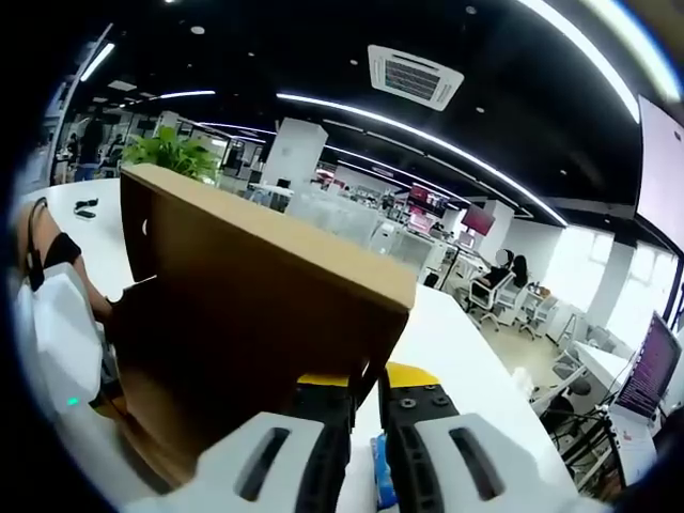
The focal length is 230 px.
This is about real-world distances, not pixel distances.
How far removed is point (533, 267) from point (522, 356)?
98.75 inches

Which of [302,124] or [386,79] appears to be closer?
[386,79]

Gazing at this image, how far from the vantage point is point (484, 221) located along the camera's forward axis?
310.4cm

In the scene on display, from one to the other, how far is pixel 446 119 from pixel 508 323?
3.452m

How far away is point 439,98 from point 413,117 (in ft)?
3.279

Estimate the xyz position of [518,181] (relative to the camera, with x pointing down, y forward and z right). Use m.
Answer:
(-1.552, 3.377, 3.140)

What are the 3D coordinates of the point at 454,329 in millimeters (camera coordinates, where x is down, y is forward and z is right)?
(222, 656, 312)

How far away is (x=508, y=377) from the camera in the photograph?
453 millimetres

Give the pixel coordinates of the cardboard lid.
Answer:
(246, 299)

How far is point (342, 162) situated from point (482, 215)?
124.86 inches

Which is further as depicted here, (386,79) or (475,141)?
(475,141)

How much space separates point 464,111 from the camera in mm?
2303

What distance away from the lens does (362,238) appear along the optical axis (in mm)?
1131

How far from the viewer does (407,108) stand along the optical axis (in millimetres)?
2841

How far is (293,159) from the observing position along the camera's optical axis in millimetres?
4749

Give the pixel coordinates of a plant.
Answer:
(171,155)

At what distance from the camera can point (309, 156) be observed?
15.664ft

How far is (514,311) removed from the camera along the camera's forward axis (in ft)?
10.122

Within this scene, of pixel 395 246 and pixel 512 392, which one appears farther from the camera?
pixel 395 246
